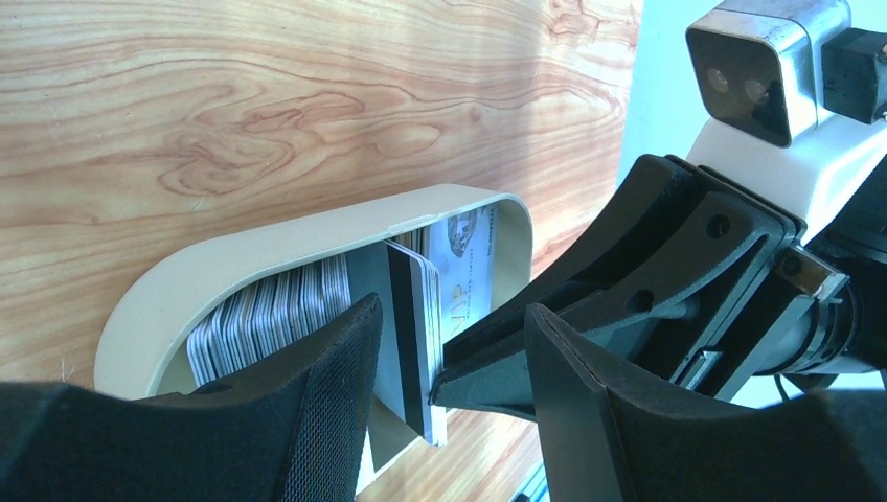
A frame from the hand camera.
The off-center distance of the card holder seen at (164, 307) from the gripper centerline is 70mm left.
